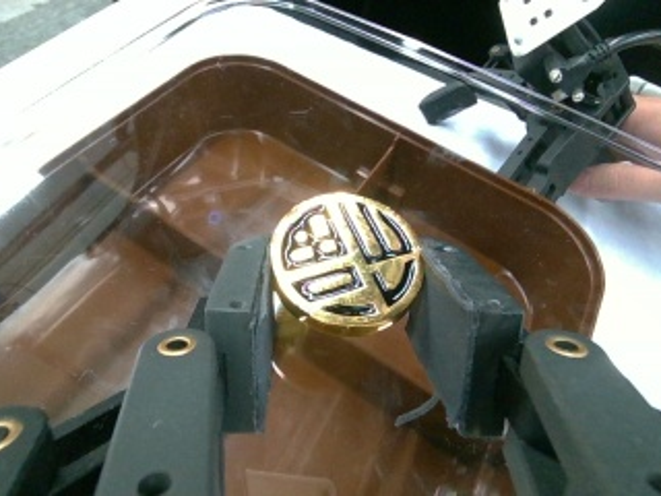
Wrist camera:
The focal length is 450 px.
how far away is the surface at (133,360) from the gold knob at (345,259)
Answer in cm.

17.3 centimeters

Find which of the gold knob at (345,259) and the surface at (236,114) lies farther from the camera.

The surface at (236,114)

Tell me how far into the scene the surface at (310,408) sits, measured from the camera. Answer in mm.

226 millimeters

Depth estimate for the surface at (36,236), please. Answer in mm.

228 millimeters

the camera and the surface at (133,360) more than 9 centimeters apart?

Yes

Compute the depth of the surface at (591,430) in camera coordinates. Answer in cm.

5.4 centimeters

